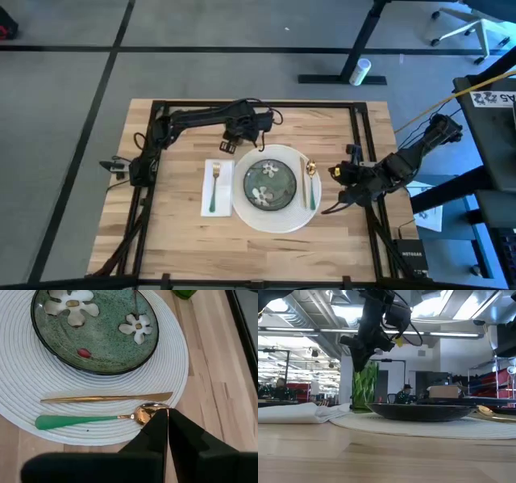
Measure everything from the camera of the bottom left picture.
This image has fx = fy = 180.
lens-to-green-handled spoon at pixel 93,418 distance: 27.0 cm
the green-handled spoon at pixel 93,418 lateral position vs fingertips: left: 10.2 cm
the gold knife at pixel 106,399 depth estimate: 28.4 cm
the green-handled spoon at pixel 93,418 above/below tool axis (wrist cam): down: 8.6 cm
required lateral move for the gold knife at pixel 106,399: left
